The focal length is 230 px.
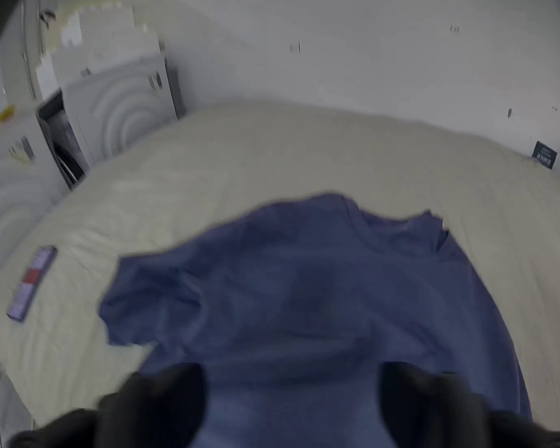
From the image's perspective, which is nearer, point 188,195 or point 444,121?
point 188,195

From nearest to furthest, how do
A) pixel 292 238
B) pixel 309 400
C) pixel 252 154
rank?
pixel 309 400, pixel 292 238, pixel 252 154

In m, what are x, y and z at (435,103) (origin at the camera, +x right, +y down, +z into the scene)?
(0.643, -0.548, 0.762)

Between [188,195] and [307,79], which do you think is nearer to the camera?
[188,195]

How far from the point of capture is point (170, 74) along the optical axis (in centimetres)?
102.4

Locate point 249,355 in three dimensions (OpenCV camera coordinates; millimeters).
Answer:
(-28, 113, 176)

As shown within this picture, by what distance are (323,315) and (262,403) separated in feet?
0.328

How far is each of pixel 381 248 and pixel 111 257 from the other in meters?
0.382

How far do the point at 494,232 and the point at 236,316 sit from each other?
0.423 m

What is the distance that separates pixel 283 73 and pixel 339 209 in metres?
0.904

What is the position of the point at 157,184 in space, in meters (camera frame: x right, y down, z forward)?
(-0.248, -0.087, 0.428)

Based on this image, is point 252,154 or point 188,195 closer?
point 188,195

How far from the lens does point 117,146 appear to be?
0.744 metres

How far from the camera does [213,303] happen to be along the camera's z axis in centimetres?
21.3

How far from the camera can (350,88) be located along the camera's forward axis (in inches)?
34.11

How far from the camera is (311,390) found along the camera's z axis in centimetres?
15.4

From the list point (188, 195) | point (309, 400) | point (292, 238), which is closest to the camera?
point (309, 400)

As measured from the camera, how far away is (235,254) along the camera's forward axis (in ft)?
0.845

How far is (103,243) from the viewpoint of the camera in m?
0.313

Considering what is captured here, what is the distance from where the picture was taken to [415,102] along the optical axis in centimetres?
79.8

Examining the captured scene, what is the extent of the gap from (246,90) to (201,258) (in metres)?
1.035

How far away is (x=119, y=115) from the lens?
71.7cm

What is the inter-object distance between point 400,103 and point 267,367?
1.060 m
